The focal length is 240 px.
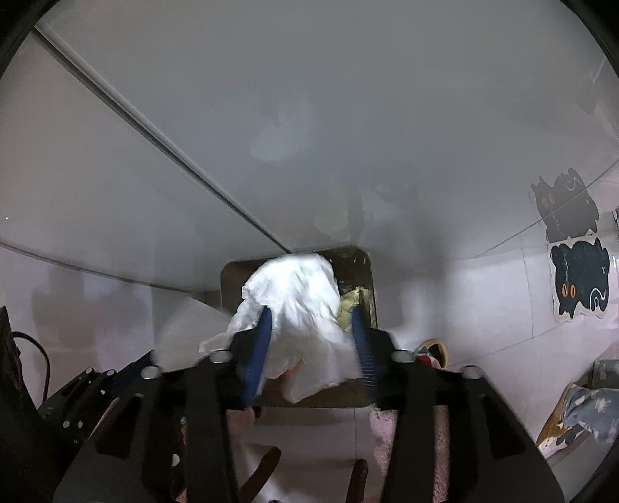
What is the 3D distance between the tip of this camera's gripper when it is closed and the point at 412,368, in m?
0.072

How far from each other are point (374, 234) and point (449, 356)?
19.50 inches

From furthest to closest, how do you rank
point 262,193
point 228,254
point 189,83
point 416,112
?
1. point 228,254
2. point 262,193
3. point 416,112
4. point 189,83

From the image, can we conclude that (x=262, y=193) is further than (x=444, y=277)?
No

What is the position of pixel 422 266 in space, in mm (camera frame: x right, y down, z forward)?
(293, 32, 567)

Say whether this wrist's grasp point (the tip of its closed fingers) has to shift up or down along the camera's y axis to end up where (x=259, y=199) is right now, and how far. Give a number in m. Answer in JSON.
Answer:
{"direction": "up", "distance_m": 0.073}

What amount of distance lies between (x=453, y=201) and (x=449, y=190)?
0.072ft

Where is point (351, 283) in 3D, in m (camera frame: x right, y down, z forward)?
(0.049, 0.032, 0.264)

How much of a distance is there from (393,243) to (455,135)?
20.7 centimetres

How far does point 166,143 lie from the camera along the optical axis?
0.088 meters

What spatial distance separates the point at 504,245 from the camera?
1.293ft

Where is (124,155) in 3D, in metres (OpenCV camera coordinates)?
(-0.092, -0.050, 0.085)

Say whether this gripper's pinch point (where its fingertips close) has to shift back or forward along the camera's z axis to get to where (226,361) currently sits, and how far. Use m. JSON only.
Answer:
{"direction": "back", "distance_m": 0.056}

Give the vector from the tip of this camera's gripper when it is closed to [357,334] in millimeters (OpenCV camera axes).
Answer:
(20, -2, -31)

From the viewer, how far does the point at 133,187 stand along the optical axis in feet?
0.375

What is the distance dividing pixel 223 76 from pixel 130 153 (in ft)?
0.215

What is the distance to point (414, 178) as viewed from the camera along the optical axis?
0.447 feet

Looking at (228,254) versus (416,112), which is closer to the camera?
(416,112)

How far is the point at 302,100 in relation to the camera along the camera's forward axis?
0.252 ft

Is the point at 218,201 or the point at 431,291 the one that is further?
the point at 431,291

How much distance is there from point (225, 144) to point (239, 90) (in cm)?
3.3

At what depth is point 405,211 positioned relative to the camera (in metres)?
0.190

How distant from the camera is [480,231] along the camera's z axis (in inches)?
10.66

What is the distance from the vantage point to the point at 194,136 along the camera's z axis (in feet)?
0.289

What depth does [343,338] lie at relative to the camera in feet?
0.431

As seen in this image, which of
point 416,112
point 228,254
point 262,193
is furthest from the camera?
point 228,254

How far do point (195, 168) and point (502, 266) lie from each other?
2.442 feet
